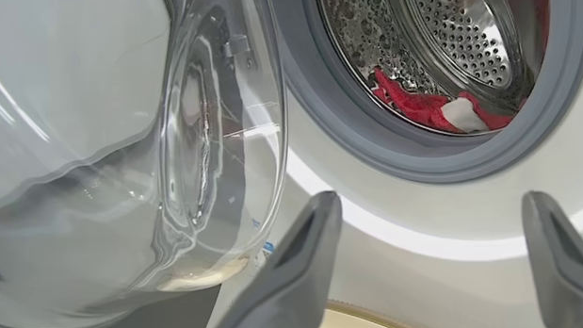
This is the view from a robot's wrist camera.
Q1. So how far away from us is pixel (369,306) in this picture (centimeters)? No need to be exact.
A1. 55

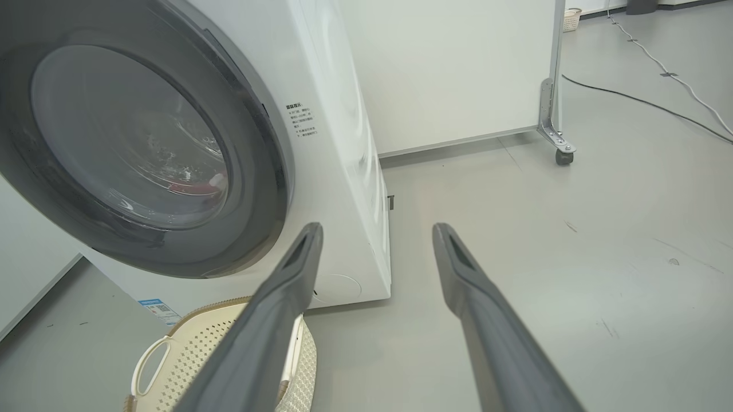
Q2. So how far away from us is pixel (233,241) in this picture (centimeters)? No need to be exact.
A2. 45

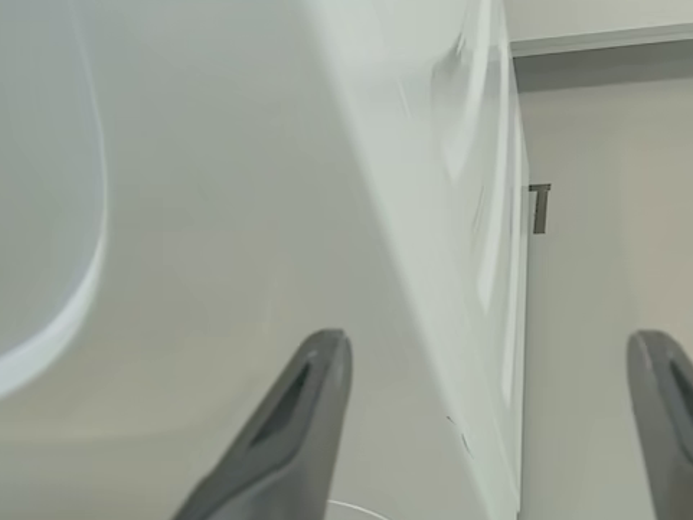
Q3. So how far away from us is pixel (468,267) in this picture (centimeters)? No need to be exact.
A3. 37

